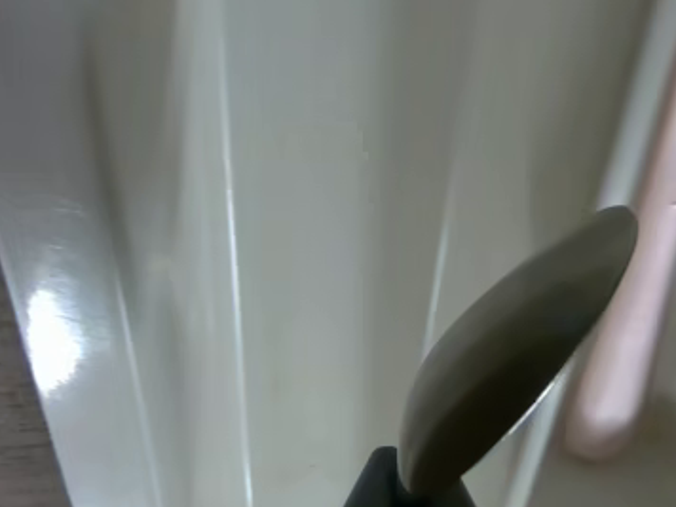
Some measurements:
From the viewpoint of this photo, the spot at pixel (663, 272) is 15.3 cm away.
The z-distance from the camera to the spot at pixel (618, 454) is 18.7 cm.
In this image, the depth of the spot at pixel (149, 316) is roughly 15.4 cm.
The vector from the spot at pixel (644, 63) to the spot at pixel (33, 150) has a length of 11.6 cm.
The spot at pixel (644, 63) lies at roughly 12.6 cm from the camera.
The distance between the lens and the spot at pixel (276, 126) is 13.3 cm.
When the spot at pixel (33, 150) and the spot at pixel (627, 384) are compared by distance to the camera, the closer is the spot at pixel (33, 150).
